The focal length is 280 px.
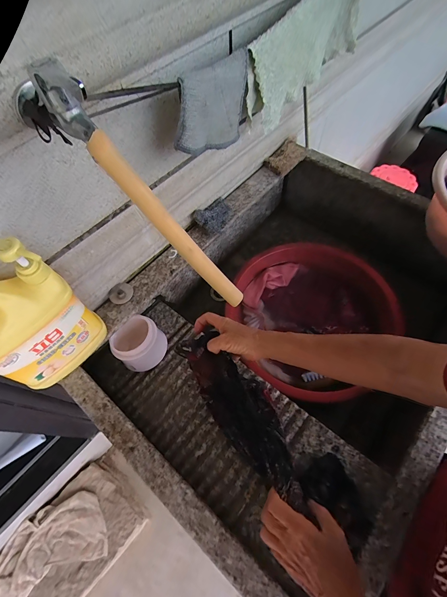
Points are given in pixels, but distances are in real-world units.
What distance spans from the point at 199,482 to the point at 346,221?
0.696m

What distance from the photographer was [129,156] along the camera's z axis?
16.85 inches

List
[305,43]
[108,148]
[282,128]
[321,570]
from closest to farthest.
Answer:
1. [108,148]
2. [321,570]
3. [305,43]
4. [282,128]

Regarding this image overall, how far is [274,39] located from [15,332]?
0.555m

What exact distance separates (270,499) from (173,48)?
0.602 metres

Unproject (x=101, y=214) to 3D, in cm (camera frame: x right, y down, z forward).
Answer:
(-19.3, -13.2, 44.6)

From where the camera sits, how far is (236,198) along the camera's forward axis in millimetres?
674

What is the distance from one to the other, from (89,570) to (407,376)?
110.6 centimetres

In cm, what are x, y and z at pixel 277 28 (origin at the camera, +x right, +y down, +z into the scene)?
(8.1, -40.1, 41.9)

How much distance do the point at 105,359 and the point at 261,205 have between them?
0.583m

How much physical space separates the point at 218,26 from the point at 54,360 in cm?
54.5

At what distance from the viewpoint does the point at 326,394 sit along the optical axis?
0.530 meters

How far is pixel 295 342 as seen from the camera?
0.407 metres

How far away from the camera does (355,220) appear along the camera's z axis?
29.23 inches

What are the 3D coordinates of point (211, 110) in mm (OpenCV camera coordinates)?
(-18, -272, 408)

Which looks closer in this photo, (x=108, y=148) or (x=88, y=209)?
(x=108, y=148)

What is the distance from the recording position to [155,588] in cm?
91.3

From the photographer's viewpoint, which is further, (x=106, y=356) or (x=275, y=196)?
(x=275, y=196)

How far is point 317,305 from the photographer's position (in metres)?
0.673

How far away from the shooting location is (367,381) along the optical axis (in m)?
0.369

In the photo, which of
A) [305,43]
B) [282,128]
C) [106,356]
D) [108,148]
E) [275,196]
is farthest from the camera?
[275,196]

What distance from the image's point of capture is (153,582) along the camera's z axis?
920mm

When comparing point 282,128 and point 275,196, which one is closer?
point 282,128
